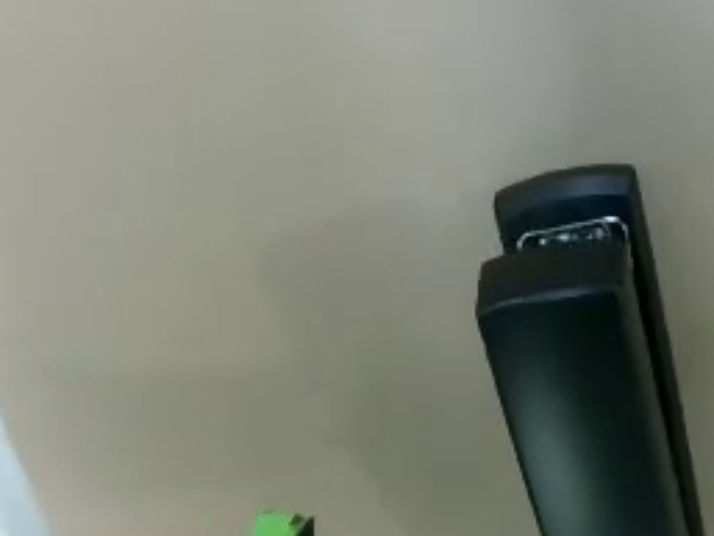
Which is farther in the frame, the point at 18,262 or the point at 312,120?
the point at 18,262

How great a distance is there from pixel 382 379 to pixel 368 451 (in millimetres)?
21

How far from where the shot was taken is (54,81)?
10.46 inches

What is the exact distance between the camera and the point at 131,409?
28.5cm

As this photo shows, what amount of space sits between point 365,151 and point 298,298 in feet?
0.139

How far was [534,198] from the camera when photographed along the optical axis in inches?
8.21

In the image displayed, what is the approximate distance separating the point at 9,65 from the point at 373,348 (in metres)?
0.129

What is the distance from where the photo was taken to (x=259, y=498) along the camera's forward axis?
276mm

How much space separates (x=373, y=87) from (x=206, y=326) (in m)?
0.080

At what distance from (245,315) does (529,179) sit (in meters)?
0.087

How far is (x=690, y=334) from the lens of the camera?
0.714 feet

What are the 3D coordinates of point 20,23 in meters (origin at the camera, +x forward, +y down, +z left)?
(0.265, -0.066, 0.094)

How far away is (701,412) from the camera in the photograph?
0.222m

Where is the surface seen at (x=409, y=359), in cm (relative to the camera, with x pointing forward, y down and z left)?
(24.7, 2.2, -1.3)

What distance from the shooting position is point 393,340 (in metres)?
0.247

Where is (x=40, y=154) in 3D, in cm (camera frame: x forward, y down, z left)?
(27.4, -3.1, 8.9)

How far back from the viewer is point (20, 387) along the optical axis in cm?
29.9

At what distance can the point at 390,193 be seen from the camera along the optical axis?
237 millimetres

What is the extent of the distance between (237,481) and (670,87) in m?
0.157
